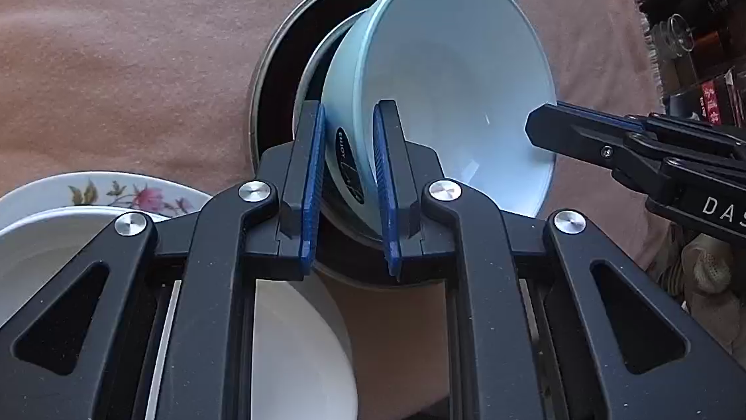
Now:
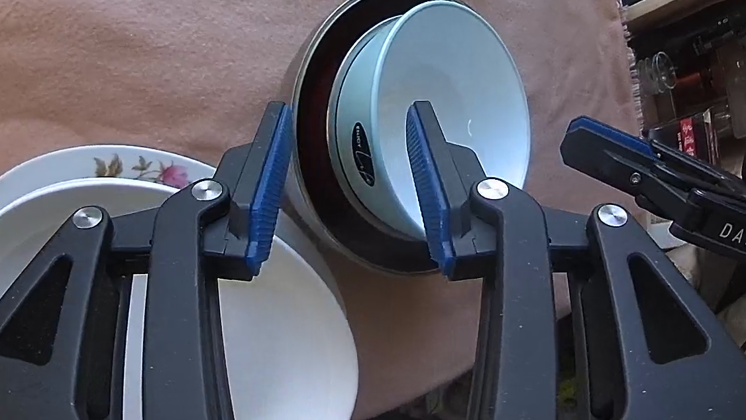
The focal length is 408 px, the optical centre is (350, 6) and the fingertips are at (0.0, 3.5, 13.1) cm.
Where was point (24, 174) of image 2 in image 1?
[7, 206]
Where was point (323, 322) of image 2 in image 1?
[313, 346]
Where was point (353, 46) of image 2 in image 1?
[321, 44]
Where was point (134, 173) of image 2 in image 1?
[109, 199]
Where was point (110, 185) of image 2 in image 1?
[85, 213]
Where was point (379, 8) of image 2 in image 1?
[352, 0]
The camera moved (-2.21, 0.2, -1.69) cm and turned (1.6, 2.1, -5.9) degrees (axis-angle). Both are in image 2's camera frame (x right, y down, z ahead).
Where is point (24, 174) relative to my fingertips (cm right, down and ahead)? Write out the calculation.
Same point in image 1: (7, 206)
Lens distortion: too large to triangulate
Depth by eye ≈ 12.0 cm
Right of the camera ≈ -13.8 cm
Down from the camera ≈ 7.1 cm
From the fingertips = (right, down, depth) − fingertips = (-13.8, 7.1, 12.0) − (0.0, 3.5, 13.1) = (-13.8, 3.6, -1.1) cm
Between the fingers? no
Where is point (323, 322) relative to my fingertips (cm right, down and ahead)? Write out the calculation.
Same point in image 1: (313, 346)
Lens distortion: too large to triangulate
Depth by eye ≈ 13.7 cm
Right of the camera ≈ -1.2 cm
Down from the camera ≈ 13.6 cm
From the fingertips = (right, down, depth) − fingertips = (-1.2, 13.6, 13.7) − (0.0, 3.5, 13.1) = (-1.2, 10.1, 0.6) cm
Between the fingers? no
